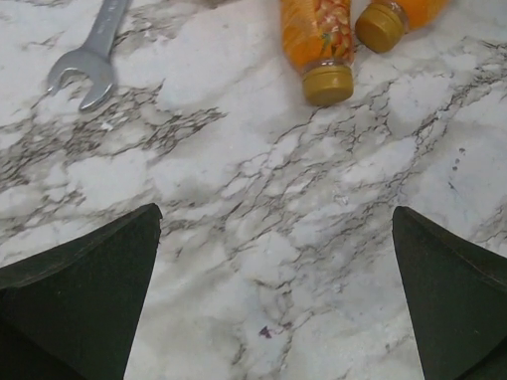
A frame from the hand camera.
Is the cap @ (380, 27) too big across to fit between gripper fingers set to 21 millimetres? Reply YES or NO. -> YES.
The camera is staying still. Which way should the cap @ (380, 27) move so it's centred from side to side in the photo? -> Left.
